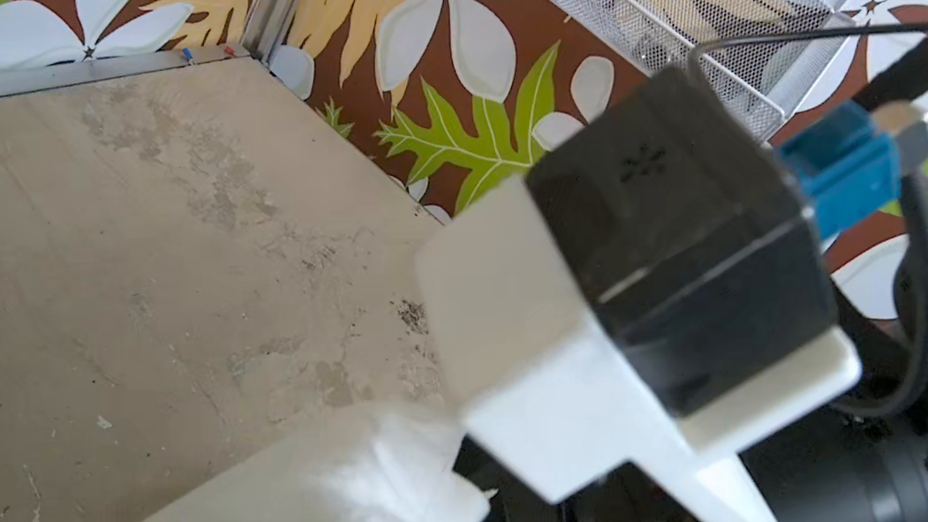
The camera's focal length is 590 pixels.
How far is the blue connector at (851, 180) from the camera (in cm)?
7.3
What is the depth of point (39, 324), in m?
0.337
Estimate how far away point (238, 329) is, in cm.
41.7
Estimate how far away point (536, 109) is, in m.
0.674
